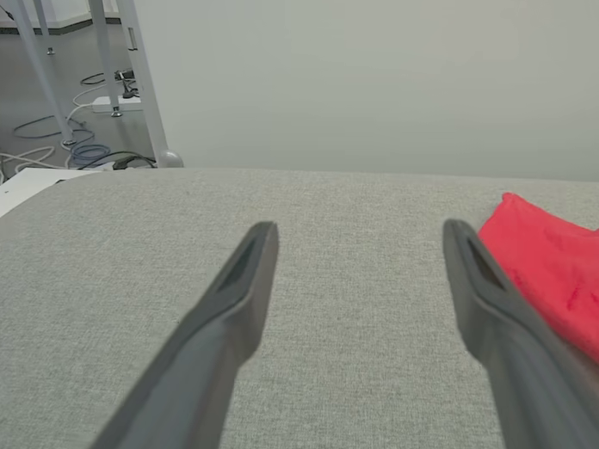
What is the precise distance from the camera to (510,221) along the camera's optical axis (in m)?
0.338

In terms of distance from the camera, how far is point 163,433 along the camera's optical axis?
0.061 m

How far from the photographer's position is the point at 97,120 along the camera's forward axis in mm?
1600

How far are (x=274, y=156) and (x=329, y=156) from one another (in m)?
0.096

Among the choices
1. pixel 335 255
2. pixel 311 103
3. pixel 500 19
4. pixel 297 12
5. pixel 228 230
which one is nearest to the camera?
pixel 335 255

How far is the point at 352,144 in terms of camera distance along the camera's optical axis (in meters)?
0.691

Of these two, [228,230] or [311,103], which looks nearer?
[228,230]

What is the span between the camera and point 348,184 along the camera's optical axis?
434mm

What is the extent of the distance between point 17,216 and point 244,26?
38.7 cm

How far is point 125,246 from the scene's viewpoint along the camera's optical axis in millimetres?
364

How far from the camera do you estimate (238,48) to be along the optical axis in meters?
0.635

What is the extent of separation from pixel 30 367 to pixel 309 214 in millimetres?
227

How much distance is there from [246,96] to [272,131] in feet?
0.228

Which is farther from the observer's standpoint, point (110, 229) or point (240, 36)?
point (240, 36)

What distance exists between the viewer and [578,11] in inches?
19.73

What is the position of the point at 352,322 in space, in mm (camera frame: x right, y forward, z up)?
(35, 278, -64)

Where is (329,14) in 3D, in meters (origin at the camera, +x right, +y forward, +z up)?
(0.041, 0.575, 0.297)

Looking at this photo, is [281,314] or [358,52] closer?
[281,314]

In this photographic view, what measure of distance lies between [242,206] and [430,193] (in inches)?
7.32

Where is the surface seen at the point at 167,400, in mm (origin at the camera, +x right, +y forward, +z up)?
(-19, 65, -26)

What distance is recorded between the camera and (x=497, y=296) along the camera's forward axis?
0.251ft

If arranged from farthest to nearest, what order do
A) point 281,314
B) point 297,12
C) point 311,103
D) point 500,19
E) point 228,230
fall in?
point 311,103
point 297,12
point 500,19
point 228,230
point 281,314

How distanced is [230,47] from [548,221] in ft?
1.681
